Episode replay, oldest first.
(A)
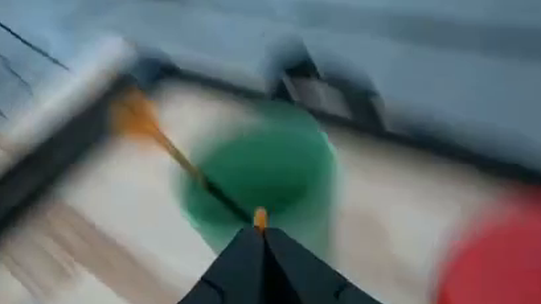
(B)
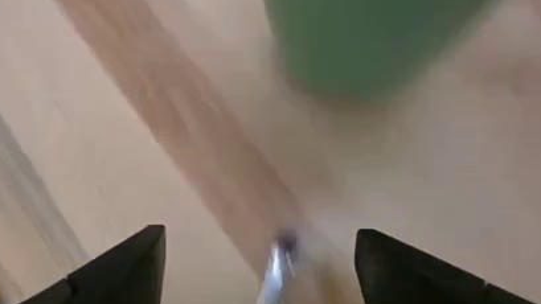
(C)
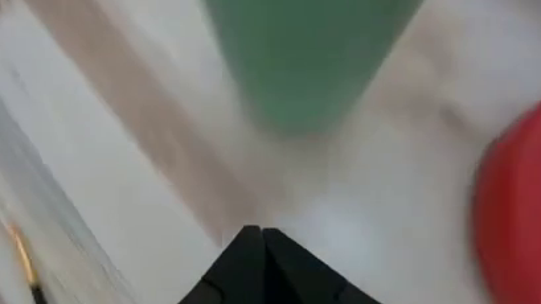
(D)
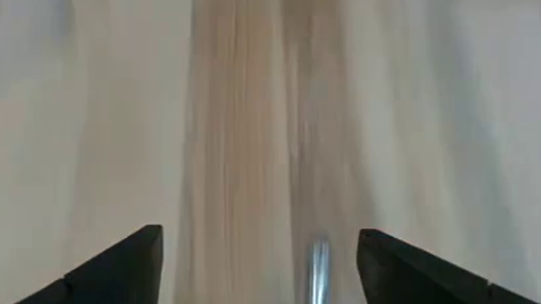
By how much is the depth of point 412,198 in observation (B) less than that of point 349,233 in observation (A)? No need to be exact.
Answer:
7 inches
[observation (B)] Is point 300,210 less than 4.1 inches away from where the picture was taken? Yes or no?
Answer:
no
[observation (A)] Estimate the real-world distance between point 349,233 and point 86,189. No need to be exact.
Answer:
10 inches
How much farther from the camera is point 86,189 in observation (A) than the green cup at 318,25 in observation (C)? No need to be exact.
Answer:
12 inches
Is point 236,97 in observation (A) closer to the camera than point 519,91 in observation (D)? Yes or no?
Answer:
no
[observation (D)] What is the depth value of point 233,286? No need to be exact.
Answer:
6 inches
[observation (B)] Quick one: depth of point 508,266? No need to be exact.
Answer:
6 inches
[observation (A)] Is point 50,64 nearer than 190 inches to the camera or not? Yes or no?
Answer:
yes
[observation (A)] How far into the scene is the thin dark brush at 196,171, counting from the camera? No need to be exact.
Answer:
10 inches
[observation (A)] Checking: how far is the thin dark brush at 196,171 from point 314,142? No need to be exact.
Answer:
3 inches
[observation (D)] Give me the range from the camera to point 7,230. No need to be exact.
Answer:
6 inches
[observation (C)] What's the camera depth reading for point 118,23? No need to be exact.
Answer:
10 inches
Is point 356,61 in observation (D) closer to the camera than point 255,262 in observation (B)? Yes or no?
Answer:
no
